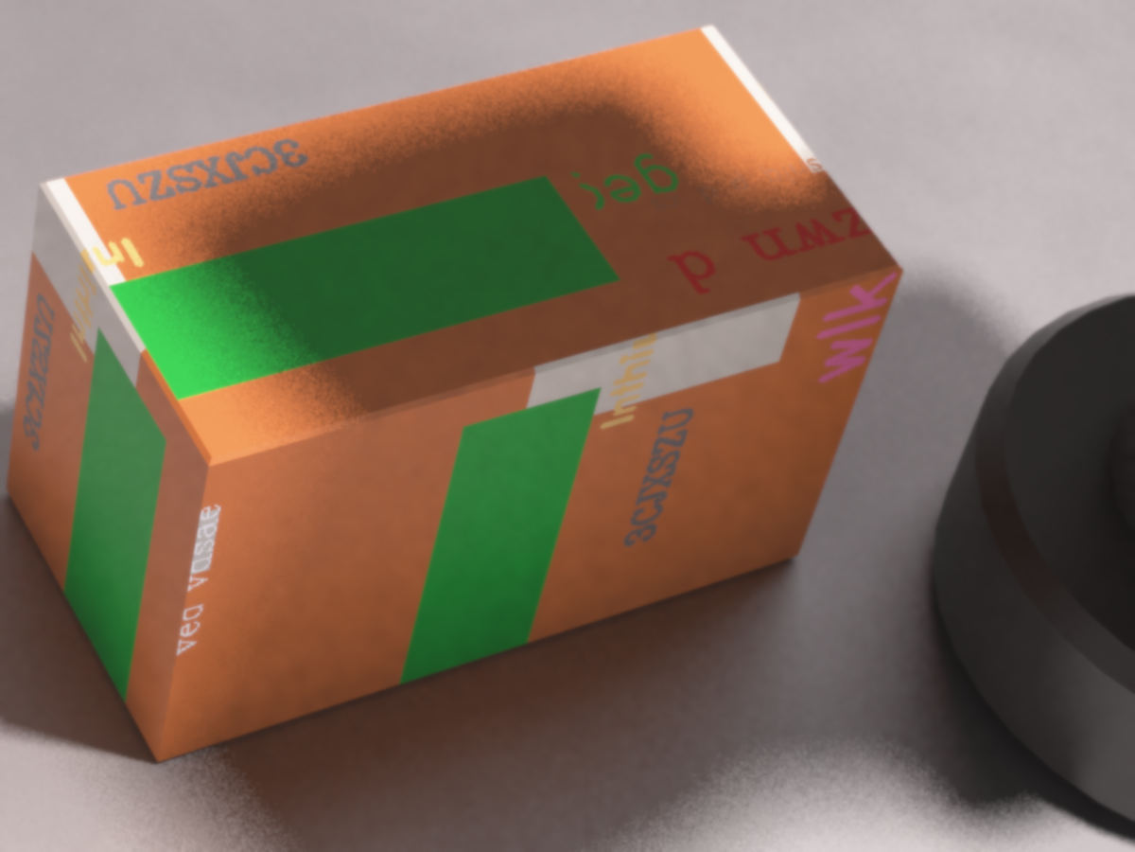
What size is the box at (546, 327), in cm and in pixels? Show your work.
Actual size: about 14.9 cm
Edges: (13, 500), (867, 224)
Size in pixels = sqrt((867 - 13)^2 + (500 - 224)^2) = 897 px
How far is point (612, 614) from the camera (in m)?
0.588
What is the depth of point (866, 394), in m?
0.636
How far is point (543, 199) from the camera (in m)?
0.547
